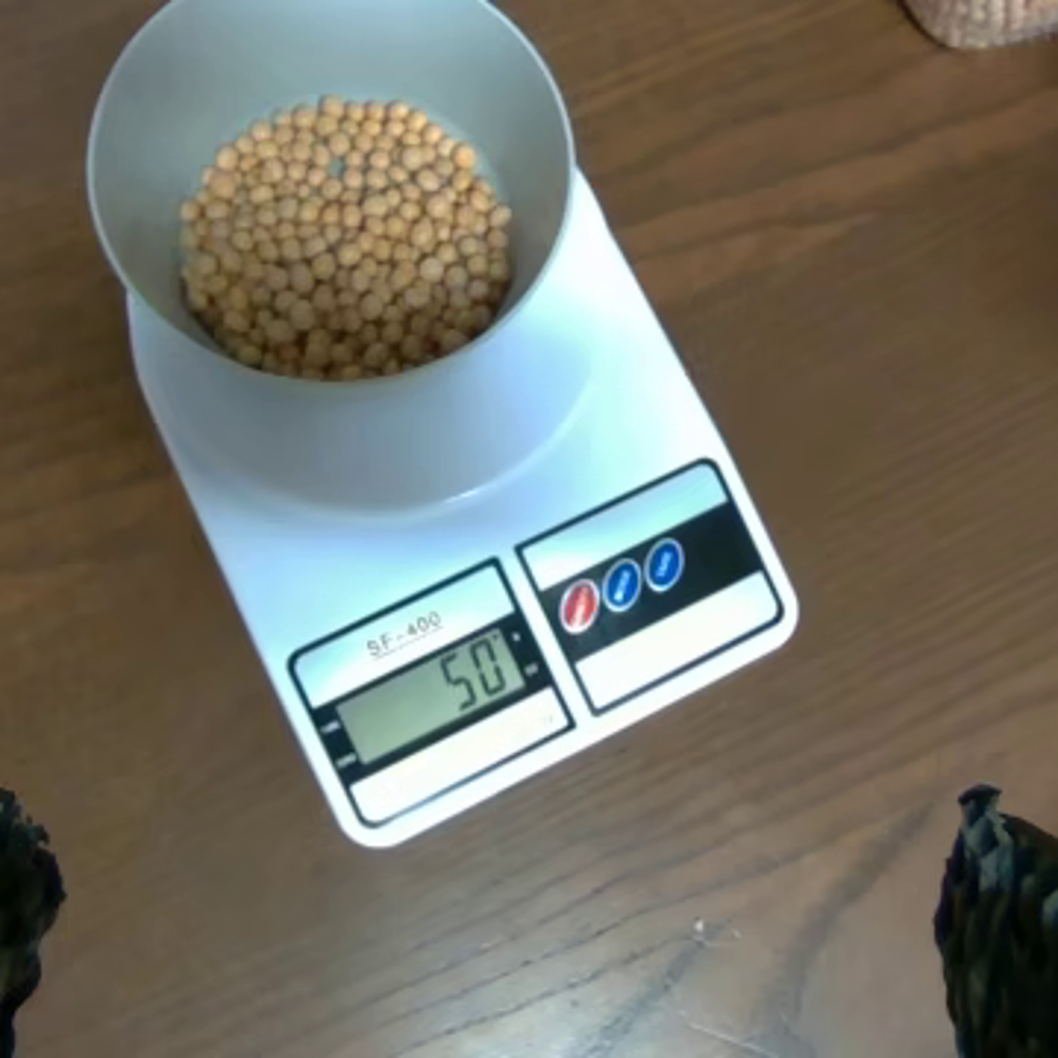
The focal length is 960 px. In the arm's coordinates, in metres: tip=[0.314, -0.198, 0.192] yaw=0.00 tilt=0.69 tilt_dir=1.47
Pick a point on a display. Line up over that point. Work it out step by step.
Display: pixel (459, 680)
Where the gripper would land: (442, 793)
Gap right in the picture ≈ 0.004 m
Gap up in the picture ≈ 0.032 m
Picture right, in the arm's axes = (cos(yaw), sin(yaw)) = (cos(0.00), sin(0.00)) = (1.000, 0.000)
Picture up, in the arm's axes = (-sin(yaw), cos(yaw)) = (0.000, 1.000)
Move = gap right * picture right + gap up * picture up = 0.004 * (1.000, 0.000) + 0.032 * (0.000, 1.000) = (0.004, 0.032) m
New position = tip + move = (0.314, -0.198) + (0.004, 0.032) = (0.318, -0.166) m
Length of the move = sqrt(0.004^2 + 0.032^2) = 0.032 m
Lined up before moving (within 0.02 m)? 0.032 >= 0.02, so no
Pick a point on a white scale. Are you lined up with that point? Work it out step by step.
White scale: pixel (486, 621)
Where the gripper would land: (442, 793)
Gap right in the picture ≈ 0.011 m
Gap up in the picture ≈ 0.049 m
Picture right, in the arm's axes = (cos(yaw), sin(yaw)) = (cos(0.00), sin(0.00)) = (1.000, 0.000)
Picture up, in the arm's axes = (-sin(yaw), cos(yaw)) = (0.000, 1.000)
Move = gap right * picture right + gap up * picture up = 0.011 * (1.000, 0.000) + 0.049 * (0.000, 1.000) = (0.011, 0.049) m
New position = tip + move = (0.314, -0.198) + (0.011, 0.049) = (0.325, -0.149) m
Length of the move = sqrt(0.011^2 + 0.049^2) = 0.050 m
Lined up (within 0.02 m)? 0.050 >= 0.02, so no
